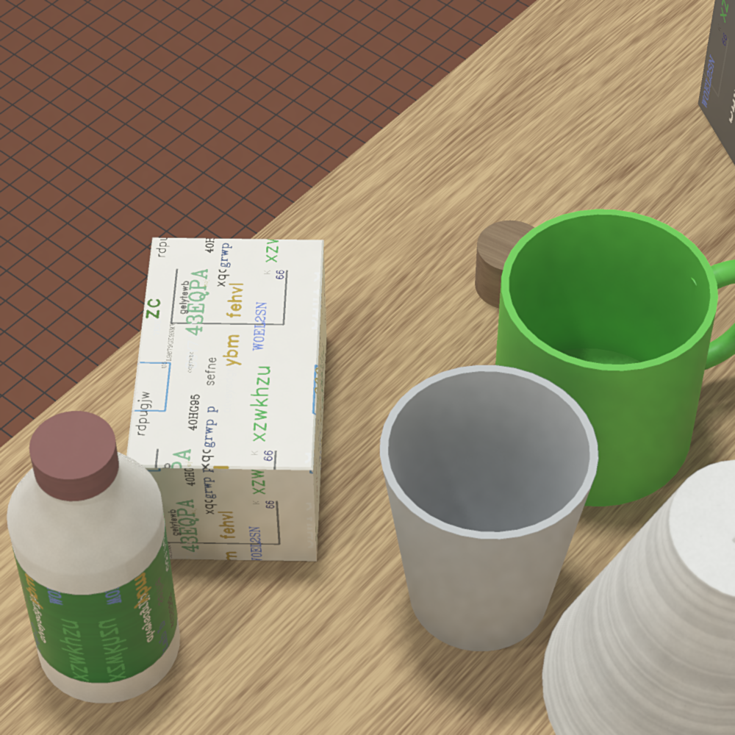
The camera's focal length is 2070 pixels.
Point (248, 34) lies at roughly 88 in from the camera.
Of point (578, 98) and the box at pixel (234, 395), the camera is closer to the box at pixel (234, 395).
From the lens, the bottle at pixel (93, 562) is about 29 in away.
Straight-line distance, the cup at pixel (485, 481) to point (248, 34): 58 in.
